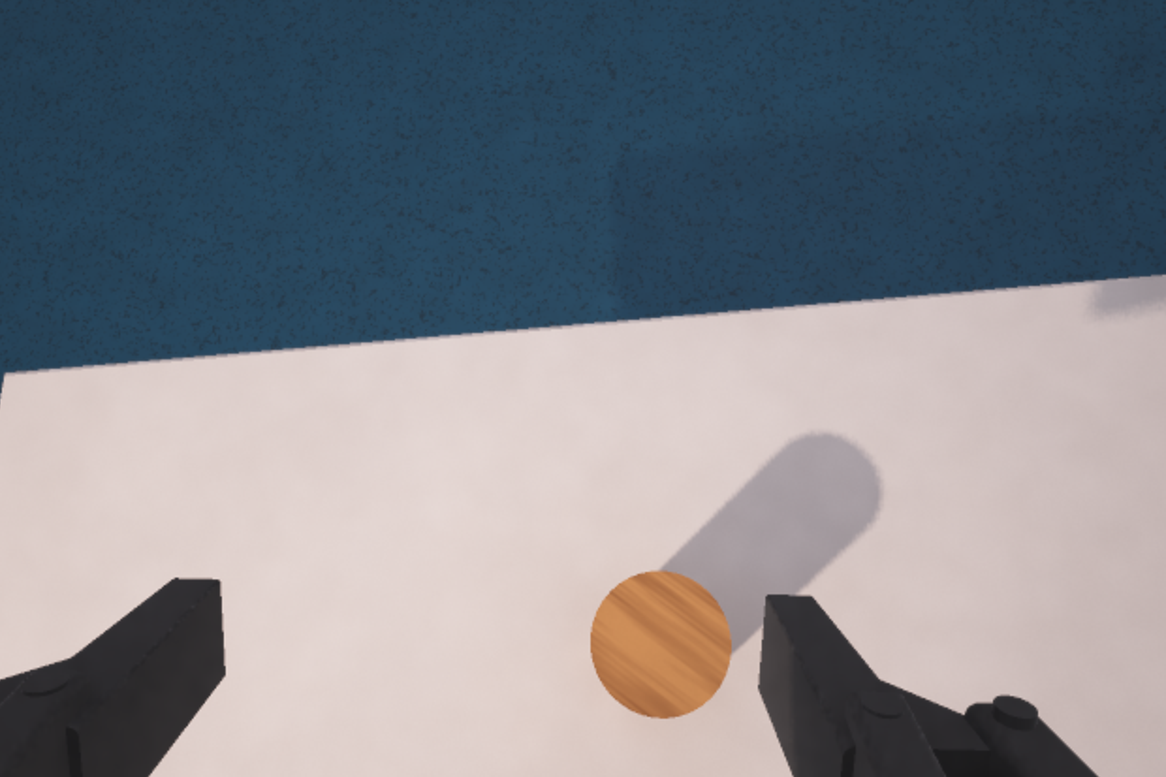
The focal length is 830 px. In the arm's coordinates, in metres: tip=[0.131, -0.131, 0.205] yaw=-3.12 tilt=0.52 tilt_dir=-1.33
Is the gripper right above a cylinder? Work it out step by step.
Cylinder: at (661, 644)
Where the gripper would land: (586, 642)
Offset right in the picture: about 0.025 m
Offset up in the picture: about 0.000 m
Picture right, in the arm's axes = (cos(yaw), sin(yaw)) = (cos(-3.12), sin(-3.12)) = (-1.000, -0.022)
Picture up, in the arm's axes = (-sin(yaw), cos(yaw)) = (0.022, -1.000)
Move = offset right * picture right + offset up * picture up = 0.025 * (-1.000, -0.022) + 0.000 * (0.022, -1.000) = (-0.025, -0.001) m
Target = tip + move = (0.131, -0.131) + (-0.025, -0.001) = (0.106, -0.132) m
Length of the move = sqrt((-0.025)^2 + (-0.001)^2) = 0.025 m
Lined up (within 0.02 m)? 0.025 >= 0.02, so no
